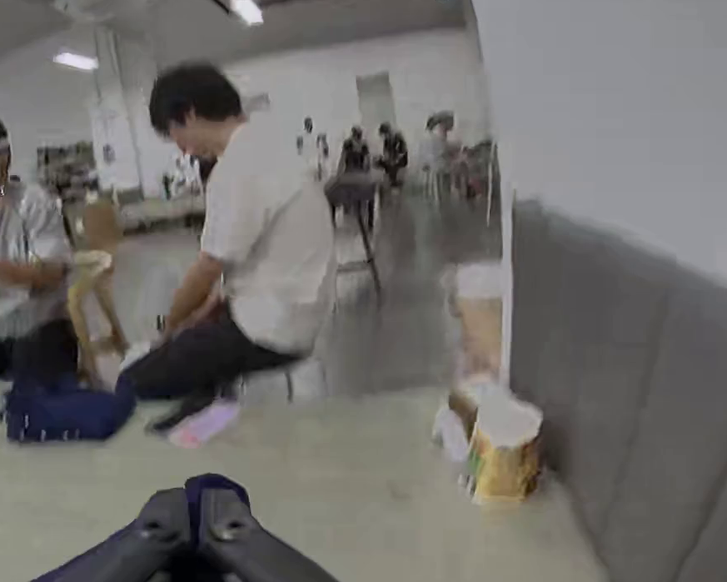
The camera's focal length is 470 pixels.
Can you tell how far the point at [180, 109] is from the camera (centimeters)?

The camera sees the point at [180, 109] at a depth of 107.0 cm.

The point at [138, 178] or the point at [319, 258], which one's closer?

Measured from the camera, the closer of the point at [319, 258] and the point at [138, 178] is the point at [319, 258].

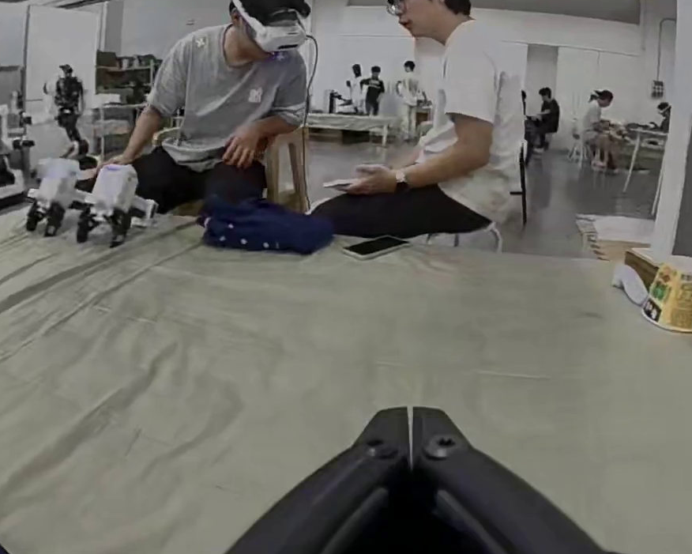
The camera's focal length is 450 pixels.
Can you tell how far the point at [183, 295] is from the camera (centimeters)?

The camera sees the point at [183, 295] at a depth of 76.0 cm.

The point at [77, 61] or the point at [431, 34], which one's closer?

Measured from the camera, the closer of the point at [431, 34] and the point at [77, 61] is the point at [431, 34].

